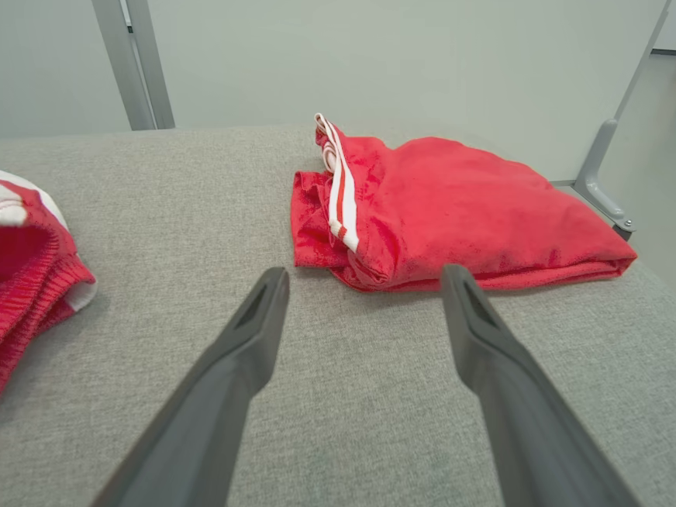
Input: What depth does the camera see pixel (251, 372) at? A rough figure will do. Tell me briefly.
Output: Roughly 0.08 m.
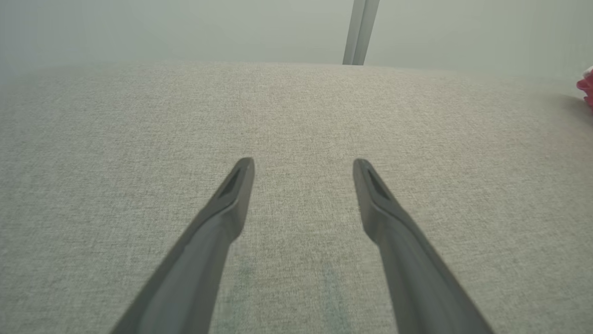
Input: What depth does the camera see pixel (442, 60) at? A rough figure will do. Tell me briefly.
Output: Roughly 0.74 m.
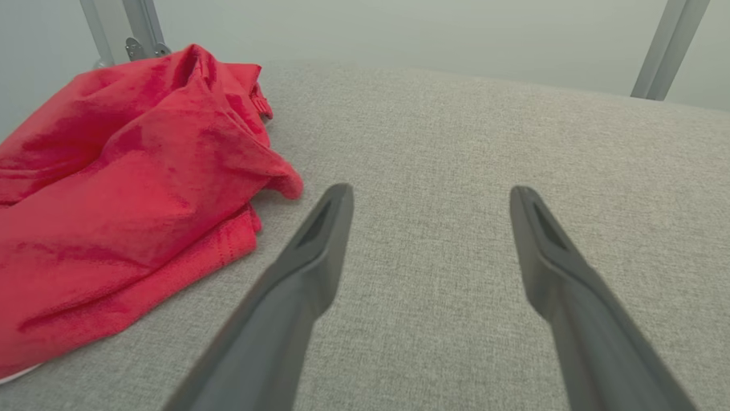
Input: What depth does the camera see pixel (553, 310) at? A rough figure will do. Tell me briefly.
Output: Roughly 0.07 m.
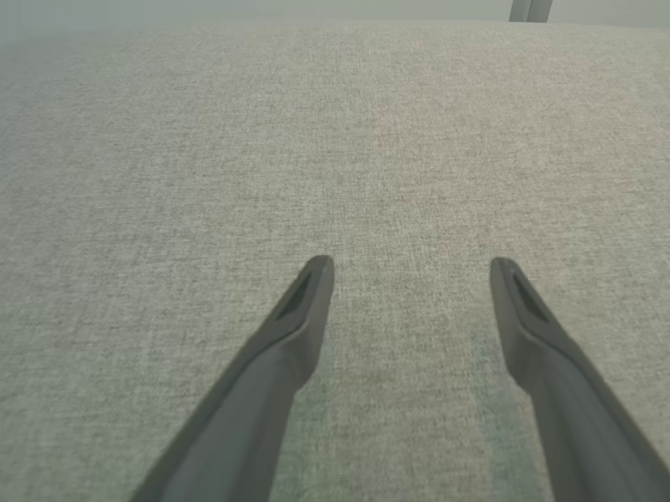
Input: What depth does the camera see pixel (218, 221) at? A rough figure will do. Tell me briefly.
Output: Roughly 0.15 m.
